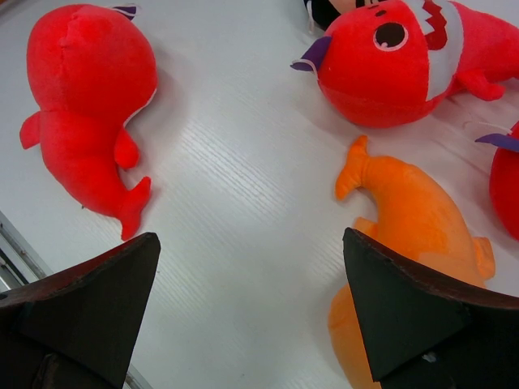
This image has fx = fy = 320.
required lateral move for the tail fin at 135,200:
left
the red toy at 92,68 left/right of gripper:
left
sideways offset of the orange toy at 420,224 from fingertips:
12.5 centimetres to the right
